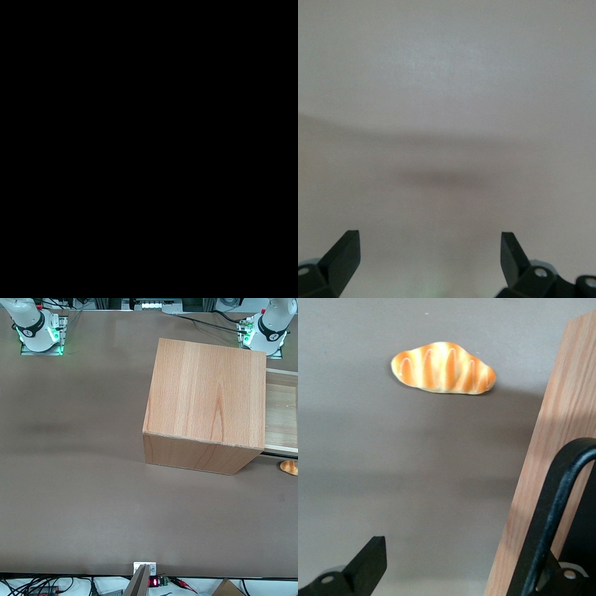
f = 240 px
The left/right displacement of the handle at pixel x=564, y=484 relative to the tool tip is 5.1 cm right.
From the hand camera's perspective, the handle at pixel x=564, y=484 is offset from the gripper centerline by 4.7 cm up.
